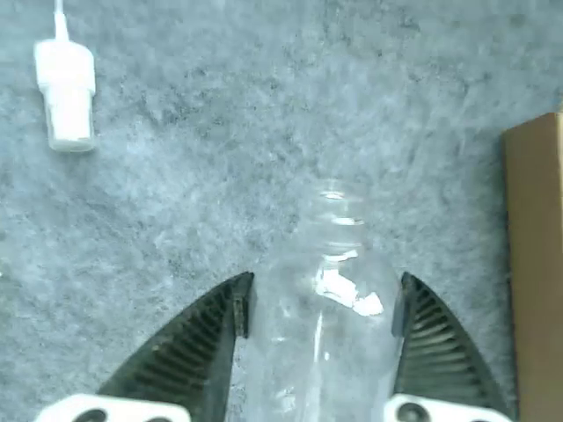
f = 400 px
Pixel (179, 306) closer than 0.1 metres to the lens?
nope
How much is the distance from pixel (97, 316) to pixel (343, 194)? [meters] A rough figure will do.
I get 0.13 metres.
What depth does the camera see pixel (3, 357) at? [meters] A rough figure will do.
It's 0.18 metres away.
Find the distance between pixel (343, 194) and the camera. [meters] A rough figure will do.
It's roughly 0.20 metres from the lens.
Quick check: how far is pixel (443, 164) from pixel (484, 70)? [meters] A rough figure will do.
About 0.05 metres apart.
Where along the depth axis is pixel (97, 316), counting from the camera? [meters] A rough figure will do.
0.19 metres, roughly.
